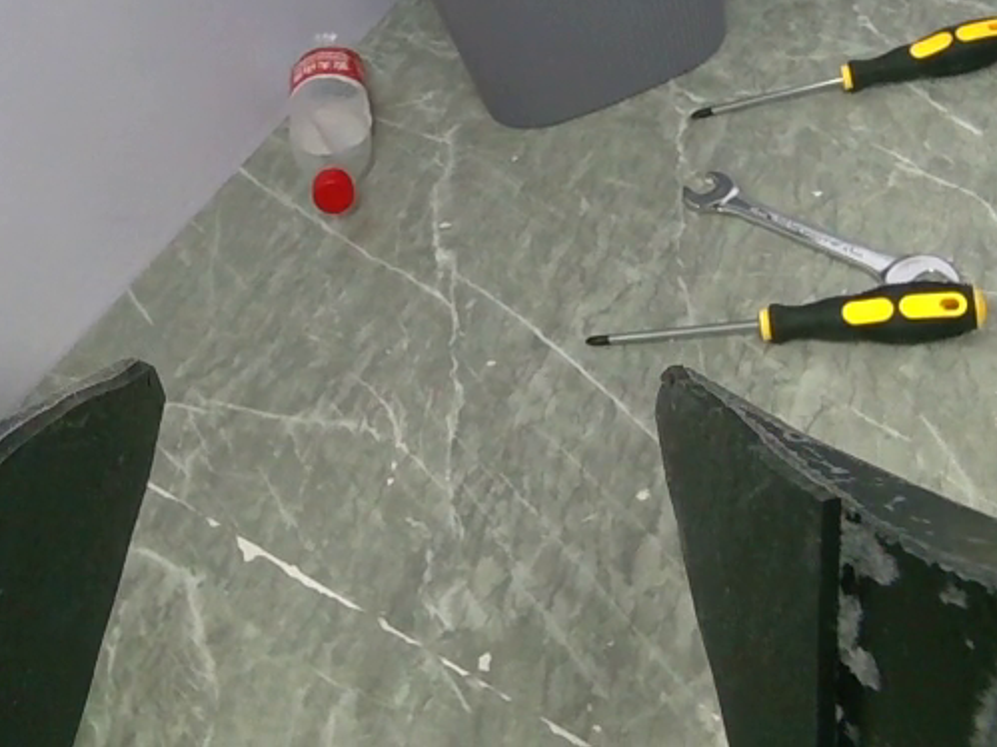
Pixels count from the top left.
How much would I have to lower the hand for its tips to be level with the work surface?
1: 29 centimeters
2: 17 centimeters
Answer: 1
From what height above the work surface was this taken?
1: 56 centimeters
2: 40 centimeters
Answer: 2
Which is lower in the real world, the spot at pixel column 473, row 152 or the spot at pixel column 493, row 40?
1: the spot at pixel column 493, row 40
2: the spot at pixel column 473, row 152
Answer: 2
